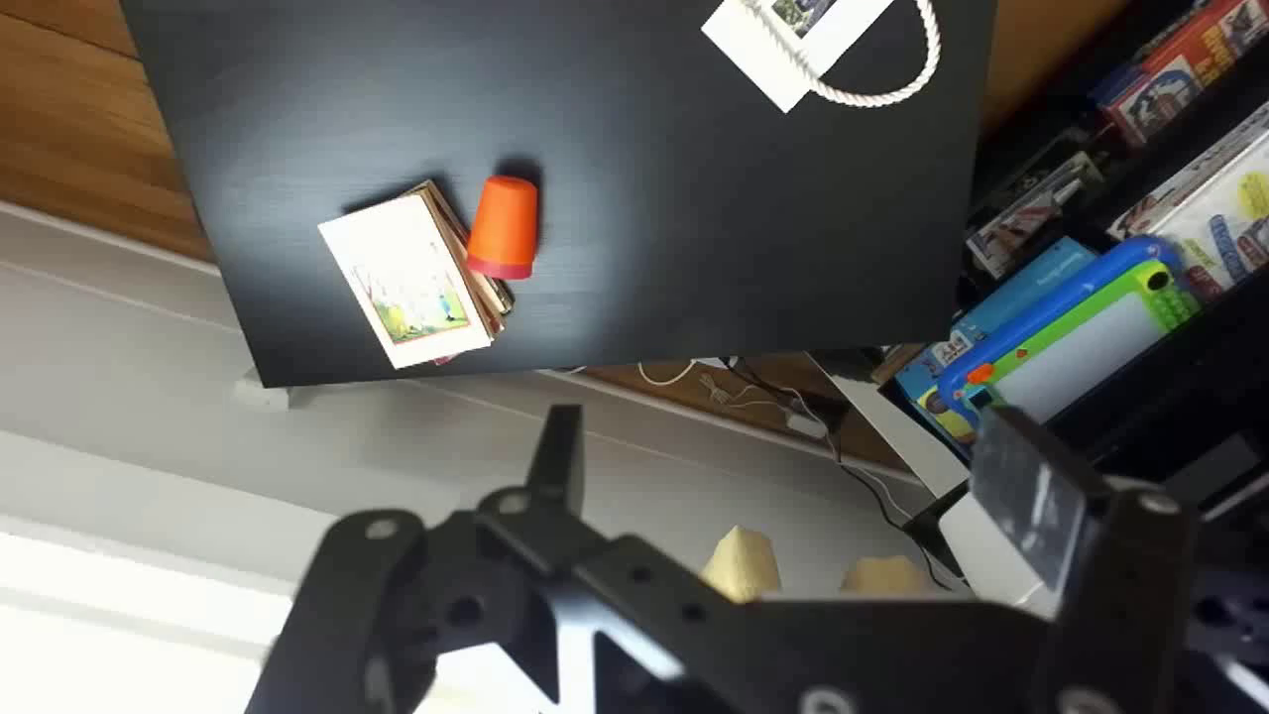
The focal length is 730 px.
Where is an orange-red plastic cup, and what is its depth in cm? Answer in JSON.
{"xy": [500, 249], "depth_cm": 79.5}
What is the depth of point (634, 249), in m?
0.879
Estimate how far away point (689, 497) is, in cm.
128.1
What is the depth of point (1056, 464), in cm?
13.0
